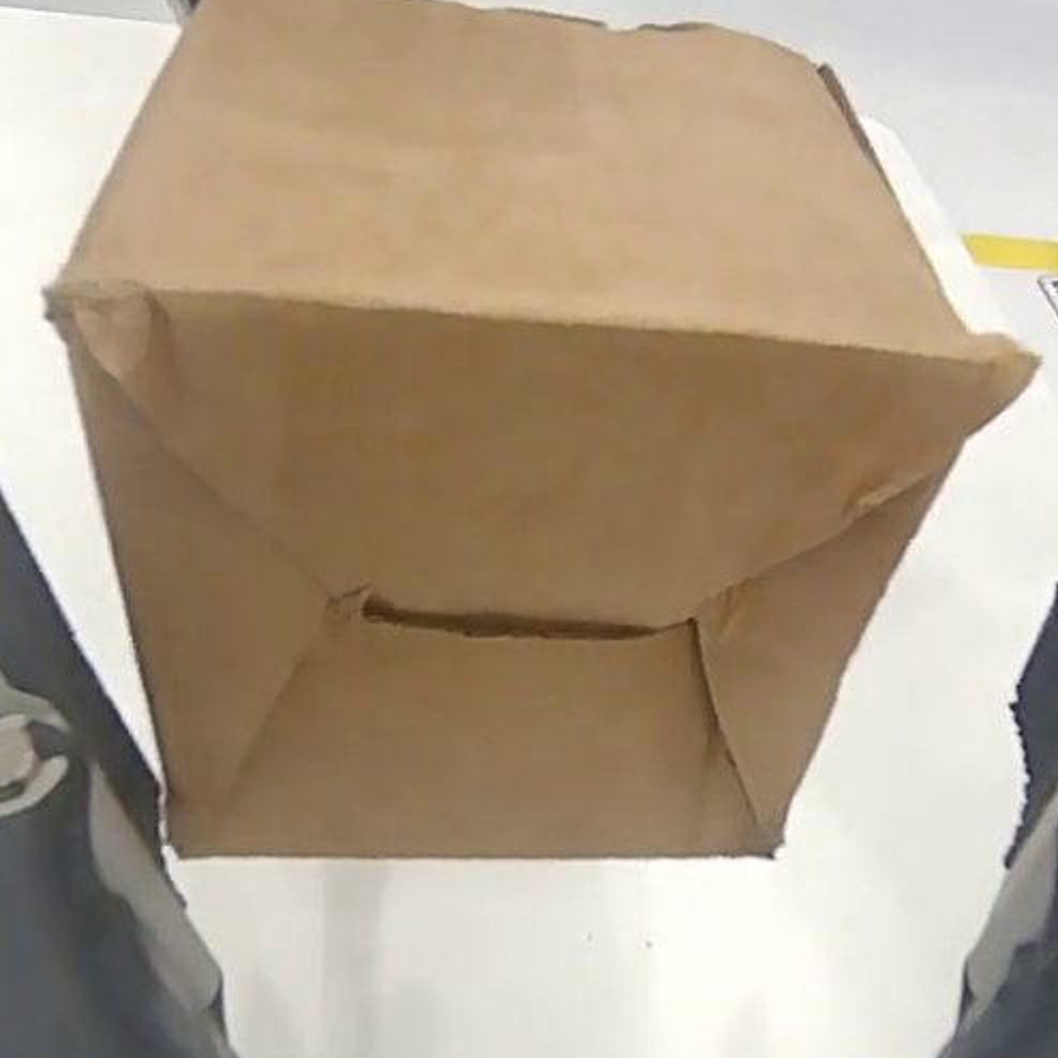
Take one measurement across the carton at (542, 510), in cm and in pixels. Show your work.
True size ~ 10.0 cm
Opposite edges: (542, 13), (542, 857)
Apparent size = 857 - 13 = 844 px
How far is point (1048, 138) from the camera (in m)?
2.149
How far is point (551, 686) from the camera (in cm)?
11.0
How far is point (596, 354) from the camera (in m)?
0.082
